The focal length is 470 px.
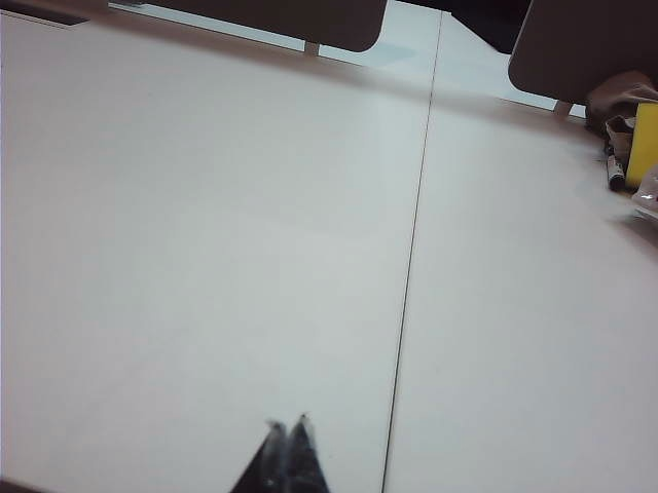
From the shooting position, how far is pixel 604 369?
299mm

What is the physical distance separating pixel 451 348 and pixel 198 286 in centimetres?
16.3

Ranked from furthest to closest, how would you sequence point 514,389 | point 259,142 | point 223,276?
point 259,142 → point 223,276 → point 514,389

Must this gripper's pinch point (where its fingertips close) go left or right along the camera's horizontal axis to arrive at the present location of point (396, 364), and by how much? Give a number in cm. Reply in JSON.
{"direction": "right", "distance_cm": 4.5}

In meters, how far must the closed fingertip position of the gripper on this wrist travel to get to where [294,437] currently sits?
0.141

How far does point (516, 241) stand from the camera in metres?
0.405

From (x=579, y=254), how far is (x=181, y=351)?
337 millimetres

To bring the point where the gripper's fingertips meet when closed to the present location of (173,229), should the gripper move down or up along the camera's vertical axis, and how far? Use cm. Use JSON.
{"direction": "up", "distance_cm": 4.8}

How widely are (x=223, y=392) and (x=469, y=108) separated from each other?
577mm

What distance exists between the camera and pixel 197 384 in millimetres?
239

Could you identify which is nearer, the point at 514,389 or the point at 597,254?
the point at 514,389

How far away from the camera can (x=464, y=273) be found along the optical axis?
0.354 m

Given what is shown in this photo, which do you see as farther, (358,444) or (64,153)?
(64,153)

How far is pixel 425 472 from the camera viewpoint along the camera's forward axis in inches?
8.73

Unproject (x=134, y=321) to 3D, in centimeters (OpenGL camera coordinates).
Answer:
(-11.3, -4.3, -26.4)

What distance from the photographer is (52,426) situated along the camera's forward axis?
0.686ft

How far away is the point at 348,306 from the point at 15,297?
0.632 feet

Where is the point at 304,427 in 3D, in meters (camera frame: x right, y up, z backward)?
(-0.015, -0.090, -0.229)

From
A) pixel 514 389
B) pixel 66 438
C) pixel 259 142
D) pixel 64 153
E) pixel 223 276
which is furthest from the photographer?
pixel 259 142

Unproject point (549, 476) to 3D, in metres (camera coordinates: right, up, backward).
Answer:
(0.106, -0.114, -0.232)

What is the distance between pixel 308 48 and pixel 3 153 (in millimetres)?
502

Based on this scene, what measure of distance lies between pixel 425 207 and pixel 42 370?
31.3 centimetres

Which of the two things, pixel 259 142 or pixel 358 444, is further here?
pixel 259 142

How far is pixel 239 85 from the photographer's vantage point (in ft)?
1.941

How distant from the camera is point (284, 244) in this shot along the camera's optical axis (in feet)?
1.133

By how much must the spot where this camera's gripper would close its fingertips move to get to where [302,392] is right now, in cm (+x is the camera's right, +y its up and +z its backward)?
(-0.8, -4.0, -15.0)

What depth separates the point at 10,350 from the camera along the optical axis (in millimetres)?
236
